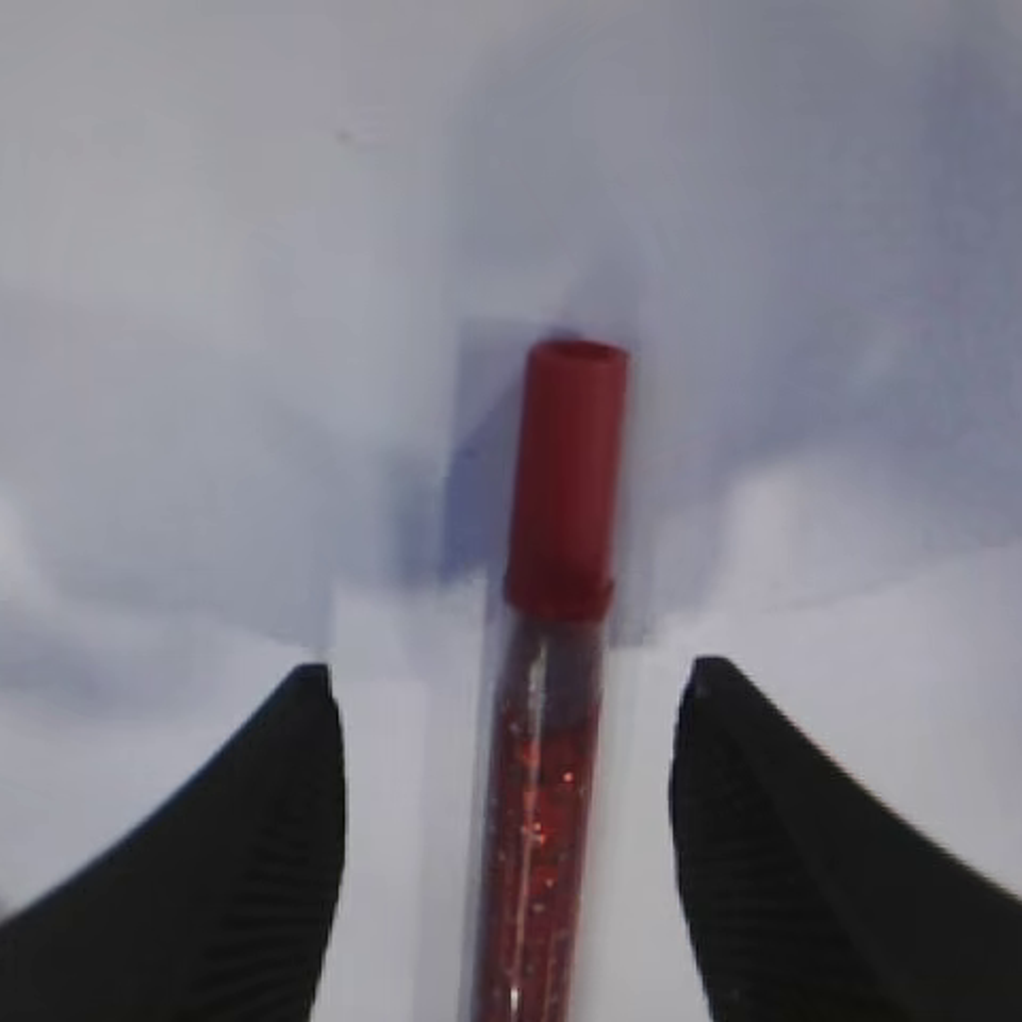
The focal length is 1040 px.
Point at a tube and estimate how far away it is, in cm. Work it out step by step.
Location: (541, 829)
Edges: (498, 677), (602, 686)
Apparent size = sqrt((602 - 498)**2 + (686 - 677)**2) = 104 px
True size ~ 1.4 cm
Distance from the camera = focal length * true size / apparent size = 1040 * 1.4 / 104 = 14.0 cm
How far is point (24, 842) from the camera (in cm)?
15.8
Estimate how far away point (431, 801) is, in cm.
15.4
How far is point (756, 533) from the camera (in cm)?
13.7
